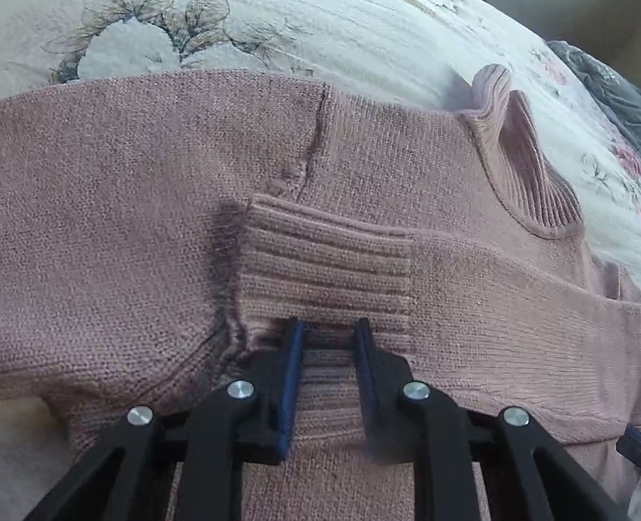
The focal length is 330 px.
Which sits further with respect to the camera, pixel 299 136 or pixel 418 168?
pixel 418 168

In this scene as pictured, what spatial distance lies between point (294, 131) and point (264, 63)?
0.062 metres

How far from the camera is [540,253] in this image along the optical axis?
0.676 ft

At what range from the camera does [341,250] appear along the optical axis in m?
0.125

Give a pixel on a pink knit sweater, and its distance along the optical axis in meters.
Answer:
[122, 230], 0.102 meters

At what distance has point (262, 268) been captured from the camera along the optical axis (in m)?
0.116

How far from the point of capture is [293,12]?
19.7cm

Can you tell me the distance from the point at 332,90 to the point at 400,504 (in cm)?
19.3

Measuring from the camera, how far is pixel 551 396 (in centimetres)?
16.1

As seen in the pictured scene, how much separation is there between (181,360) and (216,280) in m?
0.031

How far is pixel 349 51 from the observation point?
196 mm

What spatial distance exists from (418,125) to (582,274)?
0.205 metres

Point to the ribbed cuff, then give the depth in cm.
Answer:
[325, 267], 12.3 cm

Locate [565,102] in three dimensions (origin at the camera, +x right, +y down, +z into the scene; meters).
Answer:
(0.453, -0.289, 0.430)

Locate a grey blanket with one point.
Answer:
[636,123]

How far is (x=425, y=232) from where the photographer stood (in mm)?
146

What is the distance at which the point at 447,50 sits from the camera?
0.275 metres

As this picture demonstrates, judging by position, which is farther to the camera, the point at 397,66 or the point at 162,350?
the point at 397,66

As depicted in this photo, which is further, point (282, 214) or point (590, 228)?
point (590, 228)

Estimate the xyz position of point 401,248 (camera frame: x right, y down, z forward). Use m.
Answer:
(0.034, -0.005, 0.134)
